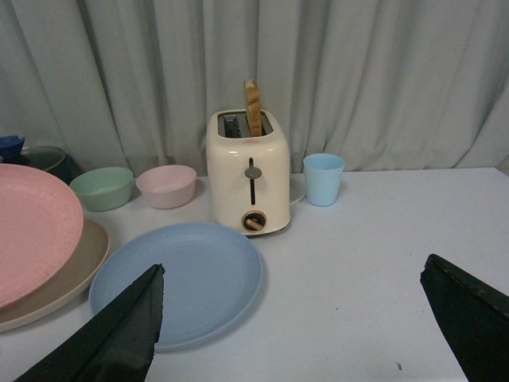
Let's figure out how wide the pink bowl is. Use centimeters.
11.1
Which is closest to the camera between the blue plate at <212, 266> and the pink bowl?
blue plate
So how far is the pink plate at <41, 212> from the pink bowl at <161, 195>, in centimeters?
19.7
